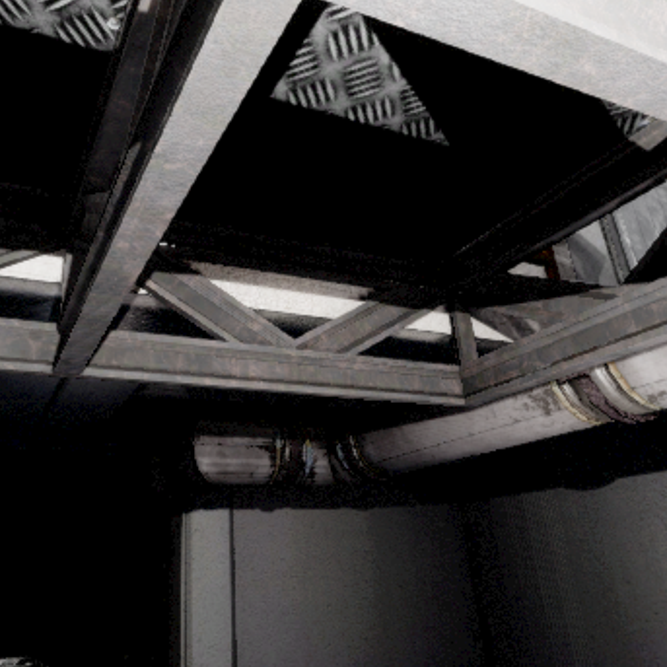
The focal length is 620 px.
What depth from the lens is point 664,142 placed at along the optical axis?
252 cm

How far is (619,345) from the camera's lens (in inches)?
101

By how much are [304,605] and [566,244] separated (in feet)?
15.0

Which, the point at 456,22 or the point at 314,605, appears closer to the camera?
the point at 456,22

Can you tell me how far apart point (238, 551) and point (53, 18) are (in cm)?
578

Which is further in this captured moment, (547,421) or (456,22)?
(547,421)

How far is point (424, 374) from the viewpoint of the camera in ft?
10.7

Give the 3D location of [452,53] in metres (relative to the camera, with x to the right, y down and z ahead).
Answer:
(0.38, -0.93, 2.05)

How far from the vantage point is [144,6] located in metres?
1.48

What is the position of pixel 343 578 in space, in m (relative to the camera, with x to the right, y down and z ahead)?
(0.05, 2.63, 7.05)

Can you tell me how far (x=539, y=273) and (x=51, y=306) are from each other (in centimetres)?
319

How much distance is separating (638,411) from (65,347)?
2.40 meters

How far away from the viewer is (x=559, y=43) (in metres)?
0.97

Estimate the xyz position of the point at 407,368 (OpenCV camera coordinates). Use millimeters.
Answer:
(346, 161, 3191)

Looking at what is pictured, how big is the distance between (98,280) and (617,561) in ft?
20.1

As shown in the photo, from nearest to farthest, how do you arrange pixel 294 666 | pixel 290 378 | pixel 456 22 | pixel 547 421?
pixel 456 22, pixel 290 378, pixel 547 421, pixel 294 666

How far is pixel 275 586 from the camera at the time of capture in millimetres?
6624

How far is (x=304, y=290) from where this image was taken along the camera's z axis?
308 cm

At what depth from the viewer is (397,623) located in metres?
7.20

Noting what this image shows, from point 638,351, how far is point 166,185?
2.09 m

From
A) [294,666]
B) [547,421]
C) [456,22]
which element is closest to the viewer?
[456,22]

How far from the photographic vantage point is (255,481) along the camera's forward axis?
4516mm
